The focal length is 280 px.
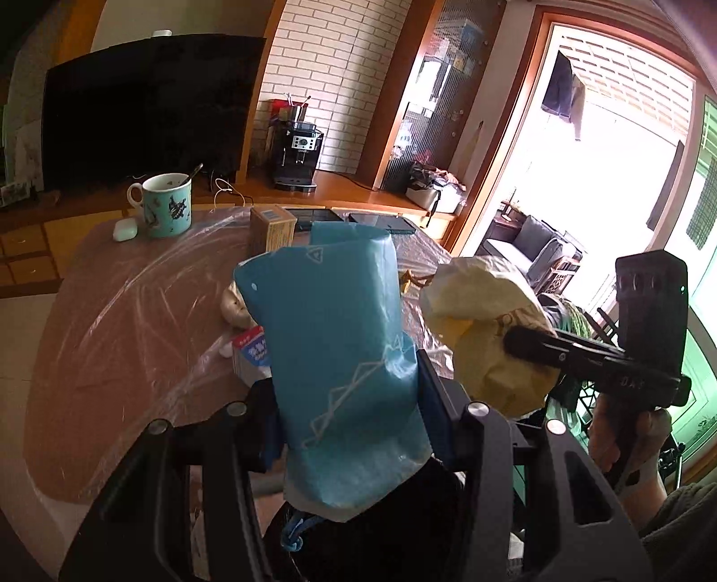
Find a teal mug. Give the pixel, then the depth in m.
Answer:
[163,204], 0.319 m

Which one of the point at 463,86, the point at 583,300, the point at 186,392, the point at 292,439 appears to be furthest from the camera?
the point at 583,300

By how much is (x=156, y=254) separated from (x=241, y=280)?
1.116ft

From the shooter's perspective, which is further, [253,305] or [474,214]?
[474,214]

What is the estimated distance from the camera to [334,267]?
0.086 metres

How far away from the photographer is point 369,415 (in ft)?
0.279

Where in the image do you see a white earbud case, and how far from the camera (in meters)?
(124, 229), 0.315 meters

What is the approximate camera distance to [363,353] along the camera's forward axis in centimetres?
8.4

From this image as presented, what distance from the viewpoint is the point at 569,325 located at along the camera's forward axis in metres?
0.794

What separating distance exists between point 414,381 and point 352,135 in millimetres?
1948

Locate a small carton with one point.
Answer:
[251, 356]

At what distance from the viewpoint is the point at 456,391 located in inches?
3.45

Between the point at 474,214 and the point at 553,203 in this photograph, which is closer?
the point at 474,214

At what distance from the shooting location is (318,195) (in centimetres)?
137.5

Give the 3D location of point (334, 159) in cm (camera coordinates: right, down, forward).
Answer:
(-14.5, -93.3, 177.6)

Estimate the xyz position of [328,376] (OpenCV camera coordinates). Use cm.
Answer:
(-0.8, 2.6, 8.1)

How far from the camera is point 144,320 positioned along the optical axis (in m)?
0.238

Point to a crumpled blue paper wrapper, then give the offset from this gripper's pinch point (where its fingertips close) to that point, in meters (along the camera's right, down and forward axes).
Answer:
[331, 340], offset (-0.007, -0.020, -0.048)

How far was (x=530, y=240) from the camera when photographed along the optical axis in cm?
229.2

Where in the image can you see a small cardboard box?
(272, 227)

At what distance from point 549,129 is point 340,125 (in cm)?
221.4

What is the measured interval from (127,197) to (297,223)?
0.311 m
